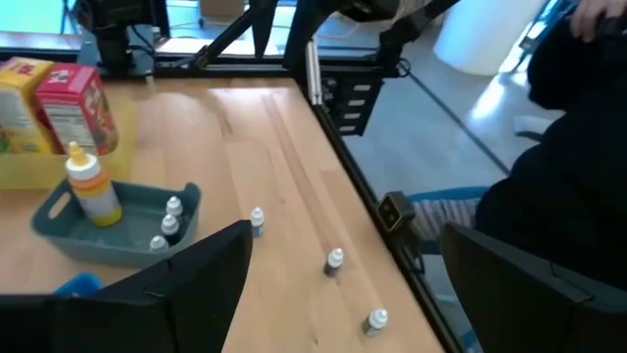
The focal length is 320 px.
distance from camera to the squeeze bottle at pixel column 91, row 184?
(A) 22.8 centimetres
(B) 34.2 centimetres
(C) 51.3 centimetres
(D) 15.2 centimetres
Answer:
(B) 34.2 centimetres
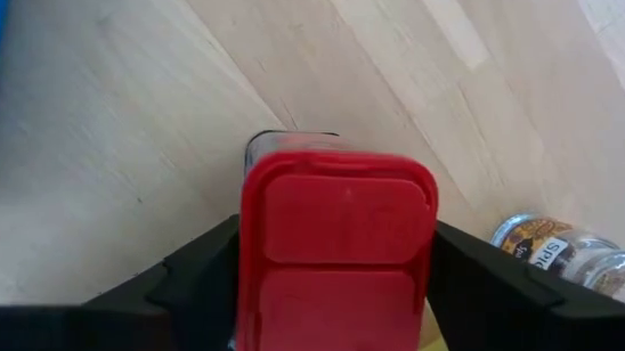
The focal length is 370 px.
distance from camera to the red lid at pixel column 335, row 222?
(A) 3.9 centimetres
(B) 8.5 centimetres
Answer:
(B) 8.5 centimetres
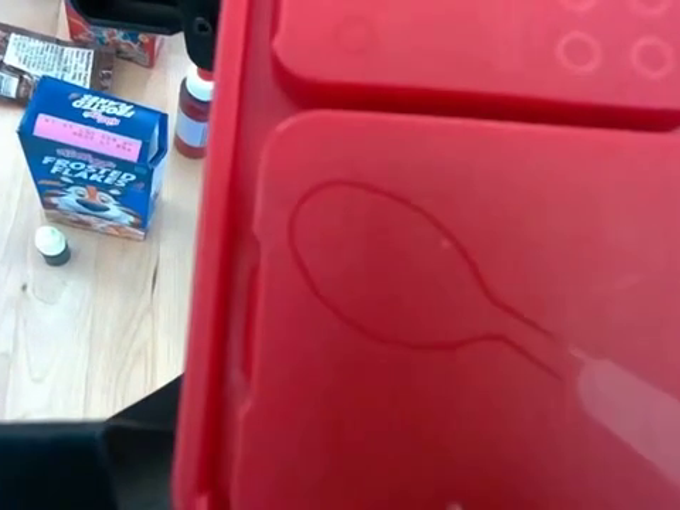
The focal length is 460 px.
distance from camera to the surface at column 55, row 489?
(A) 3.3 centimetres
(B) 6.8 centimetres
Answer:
(A) 3.3 centimetres
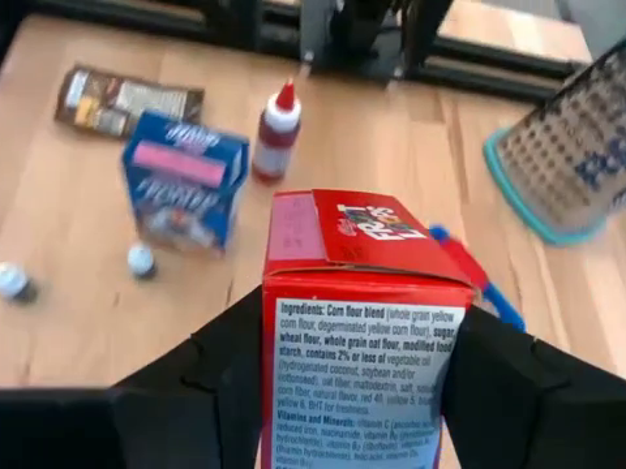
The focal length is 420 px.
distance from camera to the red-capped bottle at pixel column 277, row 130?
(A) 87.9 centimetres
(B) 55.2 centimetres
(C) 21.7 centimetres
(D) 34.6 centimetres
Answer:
(D) 34.6 centimetres
